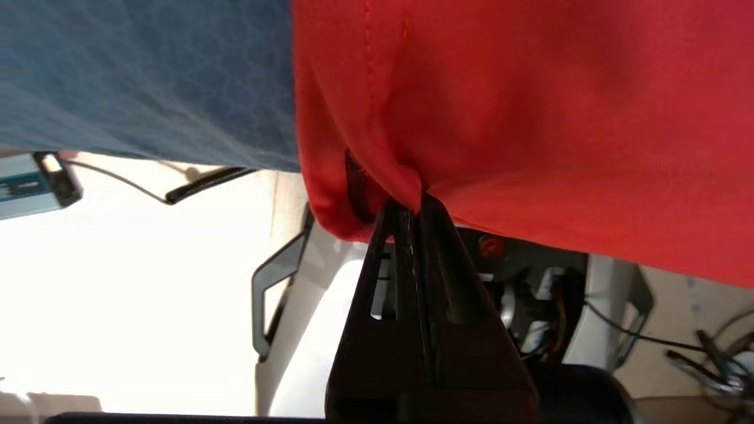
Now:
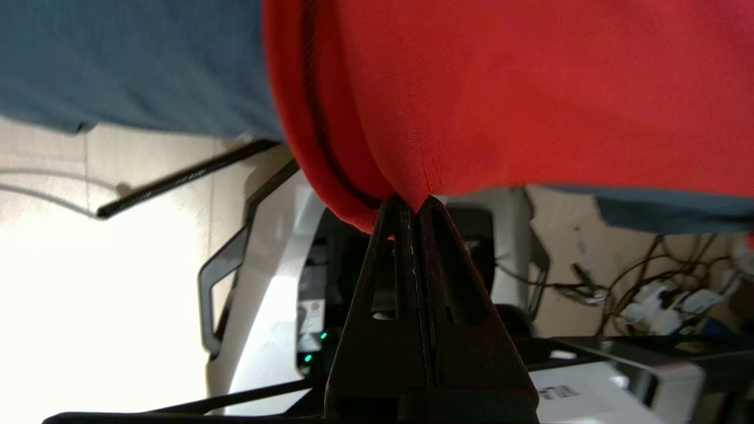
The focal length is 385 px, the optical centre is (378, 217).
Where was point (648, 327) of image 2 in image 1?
out of view
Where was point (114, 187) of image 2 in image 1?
[183, 171]
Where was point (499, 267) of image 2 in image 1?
[588, 306]
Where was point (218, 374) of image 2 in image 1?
[266, 377]
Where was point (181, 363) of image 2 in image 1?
[237, 345]
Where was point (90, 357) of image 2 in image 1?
[156, 329]
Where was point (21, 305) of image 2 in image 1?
[100, 275]
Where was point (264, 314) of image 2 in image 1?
[315, 327]
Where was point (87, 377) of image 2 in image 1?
[153, 346]
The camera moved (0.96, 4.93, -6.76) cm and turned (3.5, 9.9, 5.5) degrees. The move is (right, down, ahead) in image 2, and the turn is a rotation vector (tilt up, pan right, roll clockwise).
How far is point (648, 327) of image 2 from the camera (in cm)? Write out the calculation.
In image 1: out of view, so can't triangulate
Estimated depth ≈ 109.8 cm
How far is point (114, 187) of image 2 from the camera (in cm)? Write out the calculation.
In image 1: (183, 171)
Lens distortion: small
With the camera's turn undone = (183, 171) rotated by (-3.5, -9.9, -5.5) degrees = (89, 215)
Parallax in y = 215 - 187 = 28 px
Pixels from centre = 215 - 217 = -2 px
Depth = (focal length * move down - pixels from centre * move ahead) / parallax = (385 * 4.93 - (-2) * (-6.76)) / 28 = (1898.05 - 13.52) / 28 = 1884.53 / 28 = 67.3 cm
